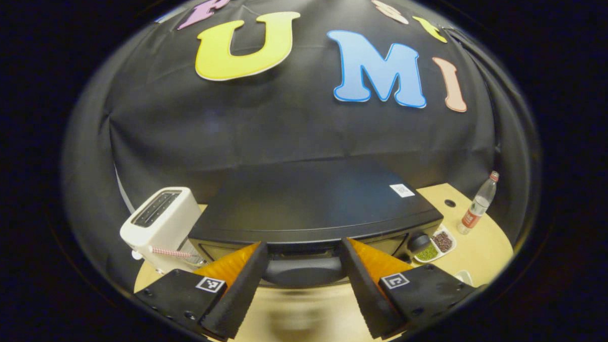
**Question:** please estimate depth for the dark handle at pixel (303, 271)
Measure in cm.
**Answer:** 12.6 cm

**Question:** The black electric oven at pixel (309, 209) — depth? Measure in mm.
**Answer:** 198 mm

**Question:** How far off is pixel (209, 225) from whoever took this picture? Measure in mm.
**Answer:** 166 mm

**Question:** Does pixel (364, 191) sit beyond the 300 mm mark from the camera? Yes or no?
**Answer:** No

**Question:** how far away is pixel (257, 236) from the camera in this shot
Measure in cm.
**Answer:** 15.5 cm

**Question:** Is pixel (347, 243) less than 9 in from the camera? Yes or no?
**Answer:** Yes

